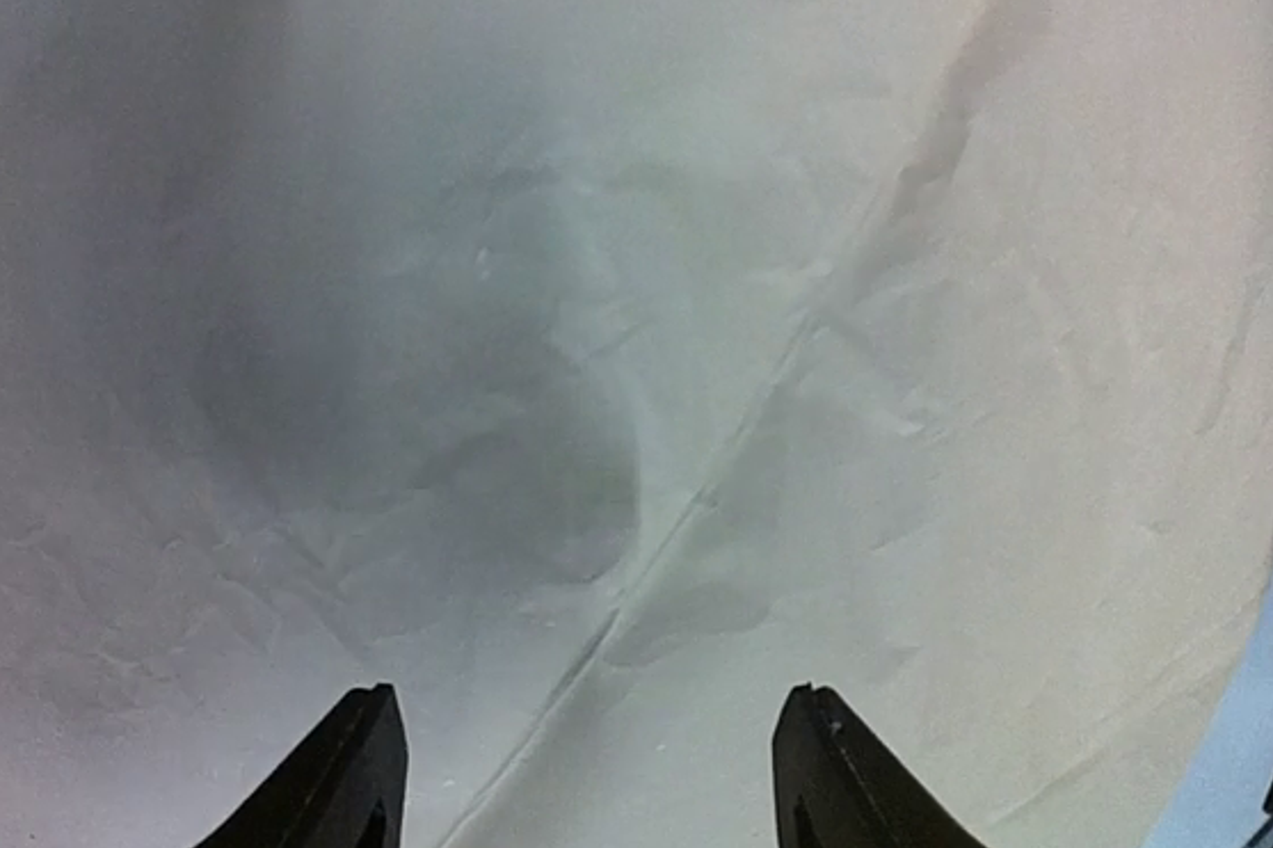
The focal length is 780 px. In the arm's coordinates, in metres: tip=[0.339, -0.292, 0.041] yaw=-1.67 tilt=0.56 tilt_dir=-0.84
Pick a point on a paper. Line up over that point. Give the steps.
Paper: at (590, 273)
Spot straight below the gripper: (522, 623)
Error right in the picture ≈ 0.013 m
Error up in the picture ≈ 0.060 m
Picture right, in the arm's axes = (cos(yaw), sin(yaw)) = (cos(-1.67), sin(-1.67)) = (-0.099, -0.995)
Picture up, in the arm's axes = (-sin(yaw), cos(yaw)) = (0.995, -0.099)
Move = error right × picture right + error up × picture up = 0.013 × (-0.099, -0.995) + 0.060 × (0.995, -0.099) = (0.058, -0.019) m
New position = tip + move = (0.339, -0.292) + (0.058, -0.019) = (0.397, -0.311) m
Distance to move = √(0.058² + (-0.019)²) = 0.061 m
Already lined up (within 0.02 m)? 0.061 ≥ 0.02, so no
